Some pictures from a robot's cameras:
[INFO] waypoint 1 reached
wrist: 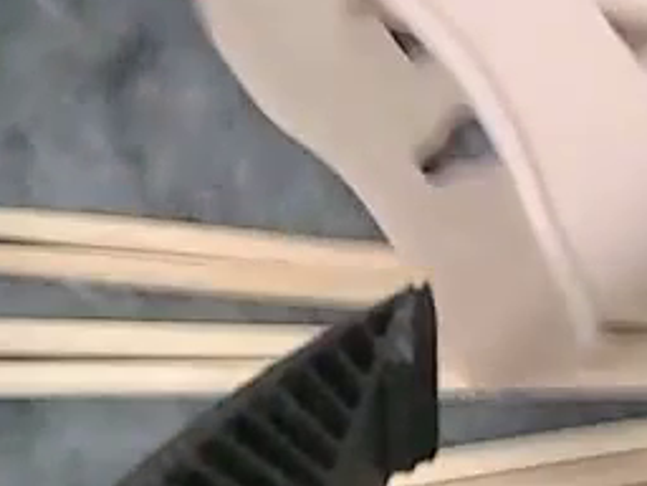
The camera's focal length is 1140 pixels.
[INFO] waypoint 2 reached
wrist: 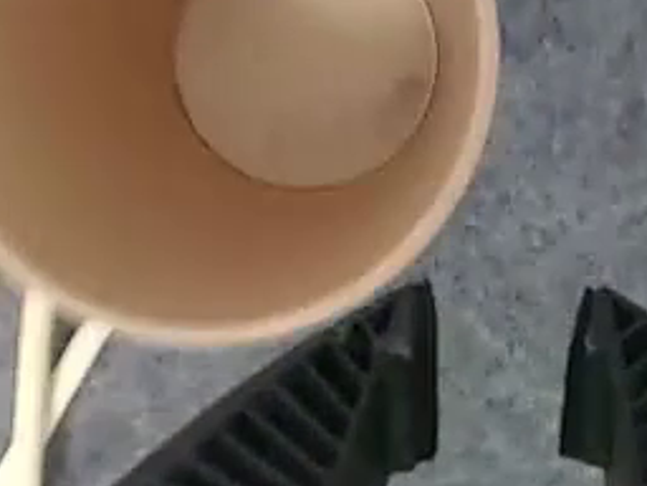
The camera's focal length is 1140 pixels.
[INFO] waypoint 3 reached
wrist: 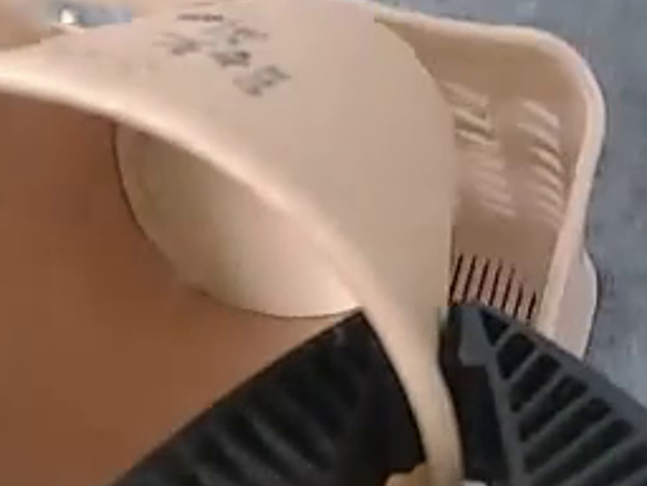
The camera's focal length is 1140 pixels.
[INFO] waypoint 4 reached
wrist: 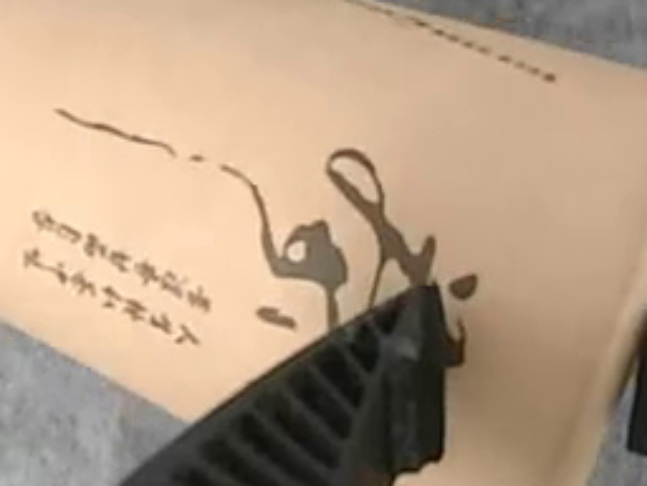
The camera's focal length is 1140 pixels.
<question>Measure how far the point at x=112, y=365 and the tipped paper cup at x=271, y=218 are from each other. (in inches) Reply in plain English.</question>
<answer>The vector from the point at x=112, y=365 to the tipped paper cup at x=271, y=218 has a length of 1.3 in.</answer>
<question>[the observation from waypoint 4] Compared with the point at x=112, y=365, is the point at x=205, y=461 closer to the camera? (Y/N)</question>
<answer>Y.</answer>
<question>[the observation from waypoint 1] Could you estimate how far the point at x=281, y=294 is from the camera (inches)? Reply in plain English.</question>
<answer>The range from the camera to the point at x=281, y=294 is 8.2 in.</answer>
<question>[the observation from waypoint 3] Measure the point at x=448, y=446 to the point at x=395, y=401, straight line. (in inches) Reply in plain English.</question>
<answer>The distance of the point at x=448, y=446 from the point at x=395, y=401 is about 0.3 in.</answer>
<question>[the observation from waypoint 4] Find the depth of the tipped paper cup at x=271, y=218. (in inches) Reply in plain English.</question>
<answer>In camera coordinates, the tipped paper cup at x=271, y=218 has a depth of 5.7 in.</answer>
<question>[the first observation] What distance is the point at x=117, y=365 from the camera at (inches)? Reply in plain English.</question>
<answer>Judging by eye, the point at x=117, y=365 is 8.1 in from the camera.</answer>
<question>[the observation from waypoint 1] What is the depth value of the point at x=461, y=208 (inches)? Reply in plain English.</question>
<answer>The camera sees the point at x=461, y=208 at a depth of 8.4 in.</answer>
